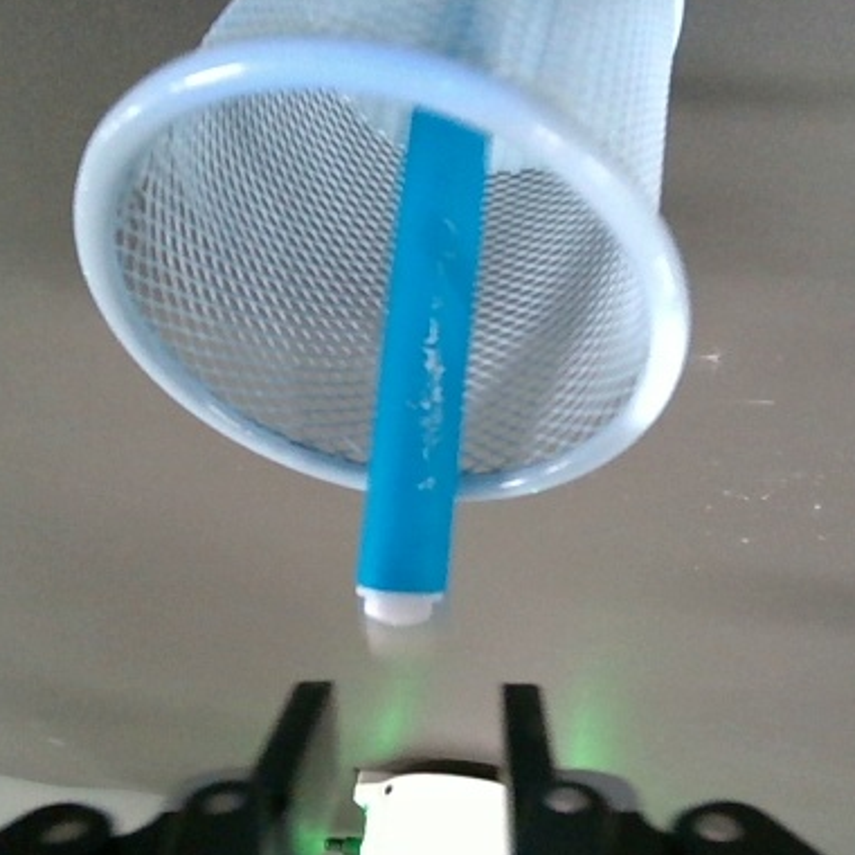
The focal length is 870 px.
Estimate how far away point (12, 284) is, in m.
0.286
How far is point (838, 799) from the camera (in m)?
0.546
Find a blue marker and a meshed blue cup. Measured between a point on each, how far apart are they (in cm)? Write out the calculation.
Blue marker: at (419, 381), depth: about 14.2 cm
Meshed blue cup: at (264, 235), depth: about 16.3 cm
Gap across the image: about 4.2 cm
Depth gap = 16.3 - 14.2 = 2.1 cm
Total distance = sqrt(gap across the image^2 + depth gap^2) = sqrt(4.2^2 + 2.1^2) = 4.7 cm
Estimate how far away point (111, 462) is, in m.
0.366
